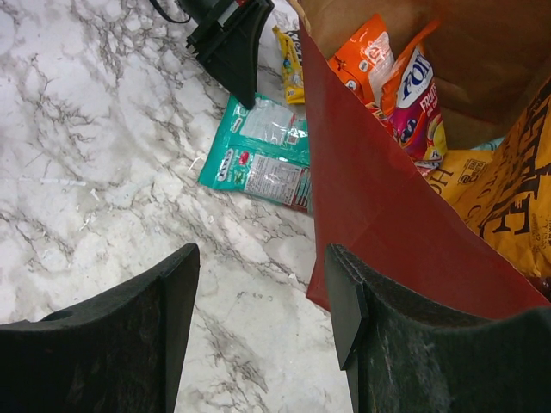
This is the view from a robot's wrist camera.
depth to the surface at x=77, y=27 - 0.500m
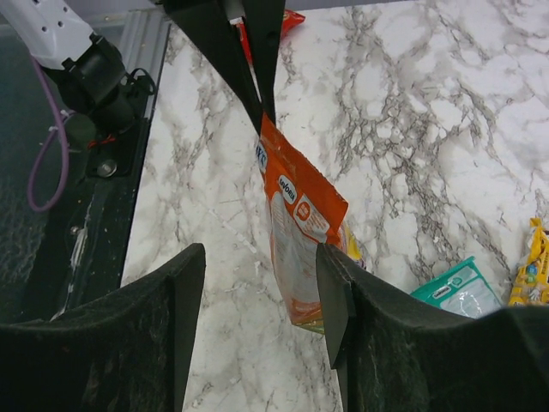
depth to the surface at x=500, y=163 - 0.449m
